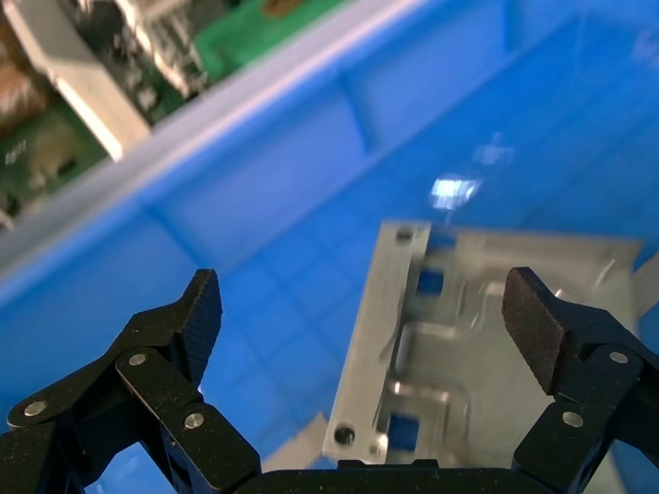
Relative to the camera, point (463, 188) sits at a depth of 11.0 in.
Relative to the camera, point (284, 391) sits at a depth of 9.3 in.
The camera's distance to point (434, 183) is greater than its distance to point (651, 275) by 3.0 in.
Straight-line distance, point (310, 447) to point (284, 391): 1.3 in.
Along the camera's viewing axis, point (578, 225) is 9.6 in out.
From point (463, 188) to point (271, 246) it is 5.0 in.
